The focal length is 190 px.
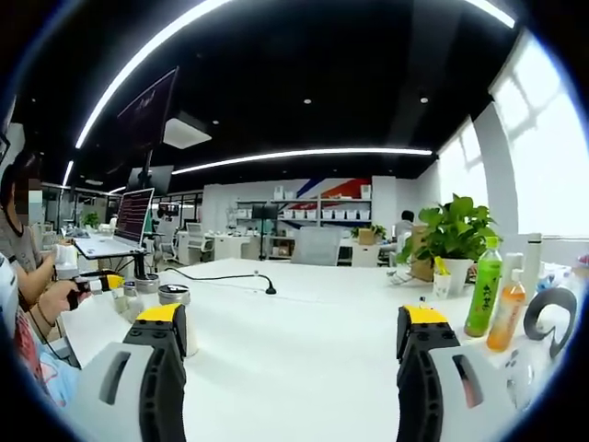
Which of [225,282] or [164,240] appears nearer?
[225,282]

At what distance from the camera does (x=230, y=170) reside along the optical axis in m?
5.204

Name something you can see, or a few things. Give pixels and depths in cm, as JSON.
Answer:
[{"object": "potted plant", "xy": [453, 241], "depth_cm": 46.9}]

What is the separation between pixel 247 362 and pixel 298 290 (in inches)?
17.13

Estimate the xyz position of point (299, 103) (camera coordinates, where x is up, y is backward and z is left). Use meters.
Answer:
(1.618, -2.340, -0.094)

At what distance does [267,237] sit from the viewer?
5.119 metres

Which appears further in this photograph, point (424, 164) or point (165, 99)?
point (424, 164)

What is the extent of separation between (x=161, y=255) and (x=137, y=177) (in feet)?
4.032

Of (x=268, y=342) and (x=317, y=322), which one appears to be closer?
(x=268, y=342)

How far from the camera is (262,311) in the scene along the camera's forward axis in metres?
0.472

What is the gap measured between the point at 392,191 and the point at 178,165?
19.226 feet

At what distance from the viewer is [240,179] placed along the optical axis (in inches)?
221.92

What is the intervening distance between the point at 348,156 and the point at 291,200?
2040 millimetres

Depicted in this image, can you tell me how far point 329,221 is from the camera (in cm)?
515.1

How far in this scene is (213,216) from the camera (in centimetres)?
553.4

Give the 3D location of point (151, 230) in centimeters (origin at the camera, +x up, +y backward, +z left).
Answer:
(-11.1, -168.9, 152.6)

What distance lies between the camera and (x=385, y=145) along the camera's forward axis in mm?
3387

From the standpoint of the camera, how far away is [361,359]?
254 mm
